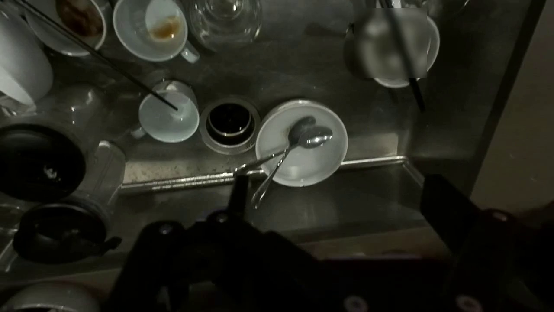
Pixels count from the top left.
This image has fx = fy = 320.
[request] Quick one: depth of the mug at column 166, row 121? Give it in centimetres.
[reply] 55.4 cm
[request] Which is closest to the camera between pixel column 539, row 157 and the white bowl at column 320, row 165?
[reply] pixel column 539, row 157
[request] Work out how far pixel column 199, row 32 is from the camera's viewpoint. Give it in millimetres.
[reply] 492 mm
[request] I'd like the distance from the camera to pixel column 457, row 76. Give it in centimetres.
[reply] 46.3 cm
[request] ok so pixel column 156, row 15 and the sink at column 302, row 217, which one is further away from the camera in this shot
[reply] the sink at column 302, row 217
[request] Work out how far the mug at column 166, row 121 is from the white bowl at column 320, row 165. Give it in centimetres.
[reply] 29.2 cm
